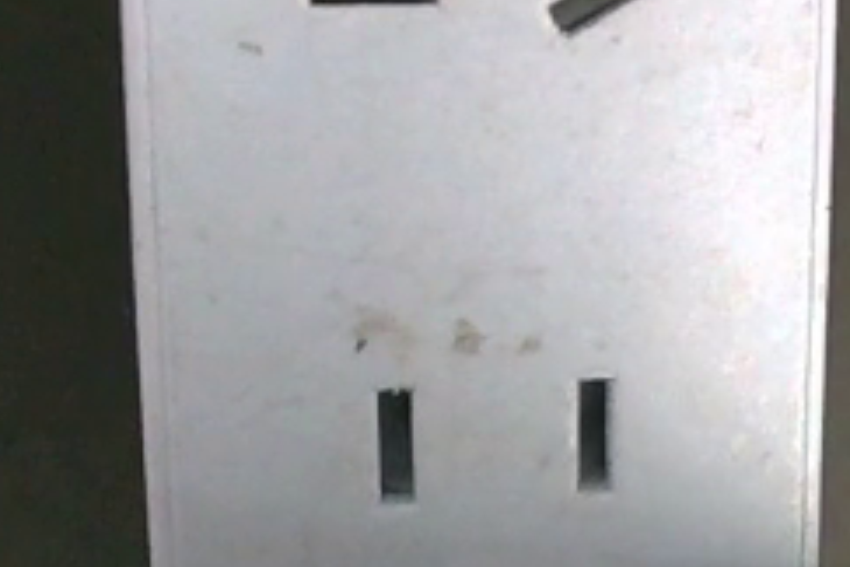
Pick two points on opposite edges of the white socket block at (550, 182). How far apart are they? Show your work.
True size ≈ 4.2 cm
Edges: (134, 182), (827, 182)
Apparent size = 827 − 134 = 693 px
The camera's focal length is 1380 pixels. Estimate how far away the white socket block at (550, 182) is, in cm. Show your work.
Distance from the camera = focal length × true size / apparent size = 1380 × 4.2 / 693 = 8.4 cm
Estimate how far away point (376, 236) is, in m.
0.083
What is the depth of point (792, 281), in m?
0.086
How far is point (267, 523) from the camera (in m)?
0.085
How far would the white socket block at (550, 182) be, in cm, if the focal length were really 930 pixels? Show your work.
Distance from the camera = focal length × true size / apparent size = 930 × 4.2 / 693 = 5.6 cm
